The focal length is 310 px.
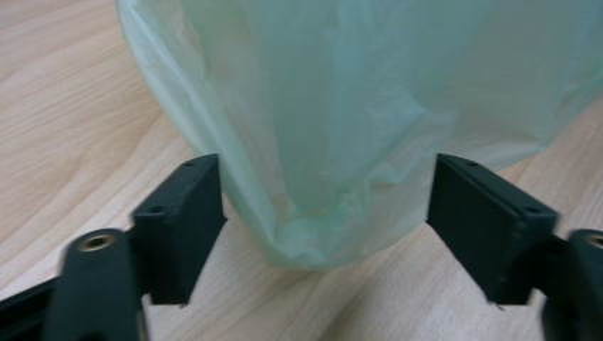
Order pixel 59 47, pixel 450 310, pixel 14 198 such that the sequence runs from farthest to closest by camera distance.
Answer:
pixel 59 47 > pixel 14 198 > pixel 450 310

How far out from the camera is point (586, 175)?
0.164m

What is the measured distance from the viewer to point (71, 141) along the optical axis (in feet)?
0.552

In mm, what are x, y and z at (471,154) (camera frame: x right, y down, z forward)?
(95, -9, 171)

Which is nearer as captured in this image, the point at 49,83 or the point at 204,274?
the point at 204,274

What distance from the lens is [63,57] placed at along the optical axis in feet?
0.683

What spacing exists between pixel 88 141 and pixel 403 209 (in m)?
0.169

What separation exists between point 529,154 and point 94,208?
22.9 centimetres

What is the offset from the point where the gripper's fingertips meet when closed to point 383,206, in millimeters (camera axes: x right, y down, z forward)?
(28, 9, 28)

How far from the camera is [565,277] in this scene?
63mm

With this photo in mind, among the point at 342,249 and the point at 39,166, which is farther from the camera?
the point at 39,166

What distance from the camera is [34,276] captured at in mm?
128

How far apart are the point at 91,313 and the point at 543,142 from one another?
0.711 feet

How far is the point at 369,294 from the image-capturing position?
12.8 centimetres

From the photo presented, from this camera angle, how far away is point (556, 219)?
0.217 feet

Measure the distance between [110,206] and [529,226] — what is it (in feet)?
0.533

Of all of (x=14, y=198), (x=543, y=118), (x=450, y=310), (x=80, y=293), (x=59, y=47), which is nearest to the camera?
(x=80, y=293)

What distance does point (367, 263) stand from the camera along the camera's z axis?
0.134m

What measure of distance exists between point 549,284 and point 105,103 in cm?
21.9

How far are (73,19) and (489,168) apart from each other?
1.010 feet

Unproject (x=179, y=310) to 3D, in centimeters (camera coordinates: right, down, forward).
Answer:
(-4.9, 5.6, 12.2)

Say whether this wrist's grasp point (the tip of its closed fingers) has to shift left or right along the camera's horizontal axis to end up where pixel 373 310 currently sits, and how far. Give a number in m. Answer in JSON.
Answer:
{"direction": "right", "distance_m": 0.019}

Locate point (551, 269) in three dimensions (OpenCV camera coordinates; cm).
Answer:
(5.5, 2.2, 6.7)

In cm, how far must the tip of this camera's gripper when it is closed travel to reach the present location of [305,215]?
2.9

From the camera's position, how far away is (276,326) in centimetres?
12.0

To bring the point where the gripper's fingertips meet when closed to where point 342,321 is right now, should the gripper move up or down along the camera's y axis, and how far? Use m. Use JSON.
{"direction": "down", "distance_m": 0.052}

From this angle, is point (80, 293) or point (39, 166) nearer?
point (80, 293)
